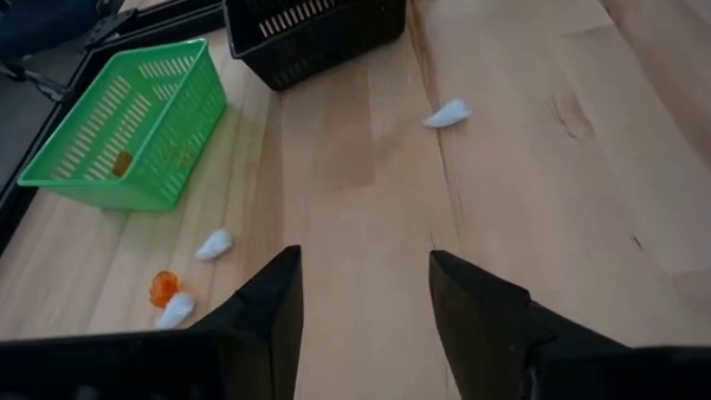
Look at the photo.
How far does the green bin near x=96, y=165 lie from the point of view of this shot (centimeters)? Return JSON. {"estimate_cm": 33.3}
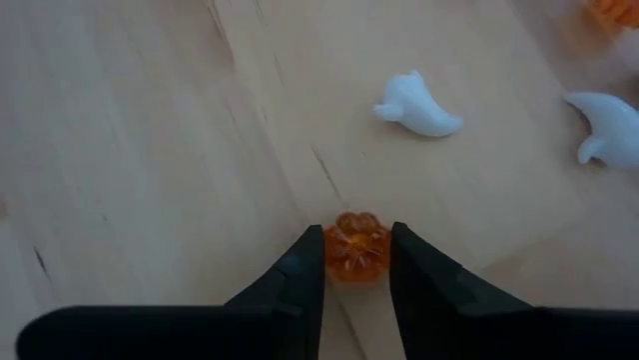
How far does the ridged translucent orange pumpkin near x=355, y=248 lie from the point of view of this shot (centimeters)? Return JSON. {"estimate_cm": 10.3}
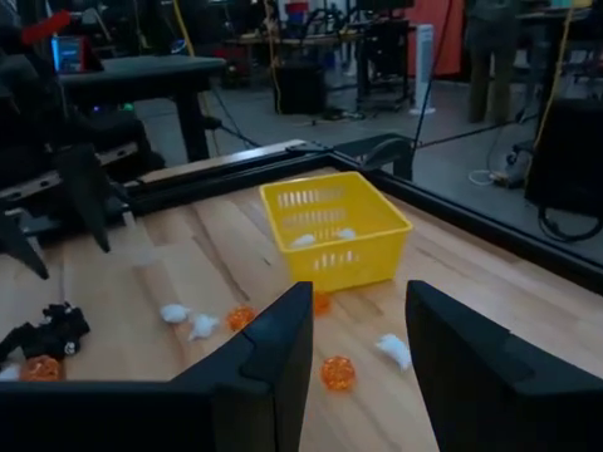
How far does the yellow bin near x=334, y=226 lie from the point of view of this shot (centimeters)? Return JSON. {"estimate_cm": 46.1}
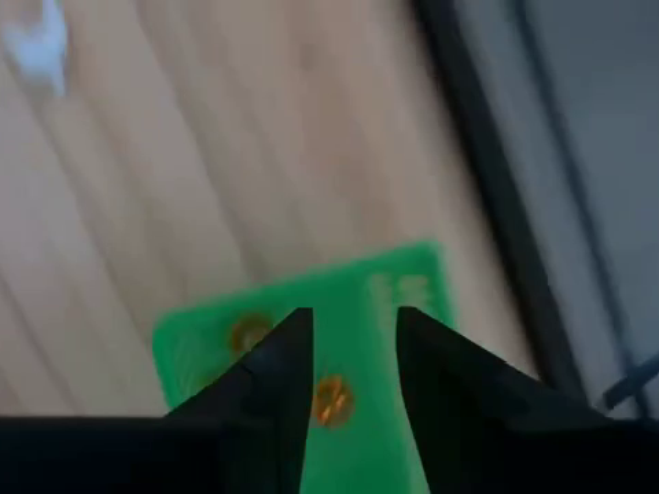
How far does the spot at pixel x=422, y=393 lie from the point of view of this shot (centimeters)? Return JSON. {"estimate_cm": 8.7}
